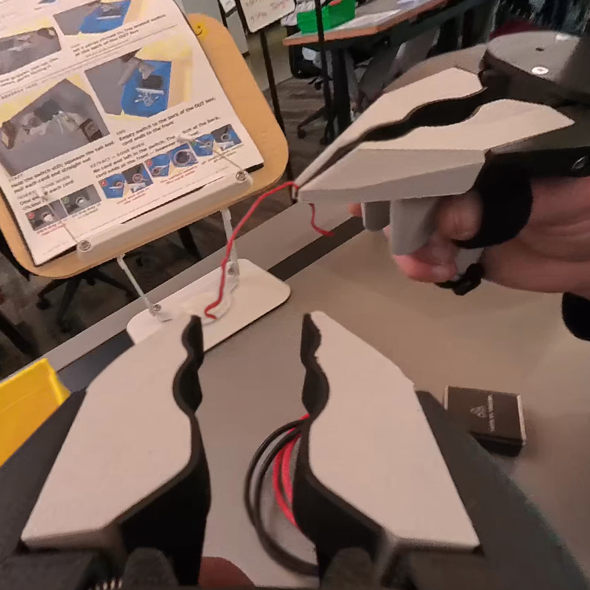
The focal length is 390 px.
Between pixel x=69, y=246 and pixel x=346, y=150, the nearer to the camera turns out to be pixel x=346, y=150.
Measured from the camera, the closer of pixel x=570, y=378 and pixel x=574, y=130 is pixel x=574, y=130.
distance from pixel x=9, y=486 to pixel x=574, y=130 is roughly 0.20 metres
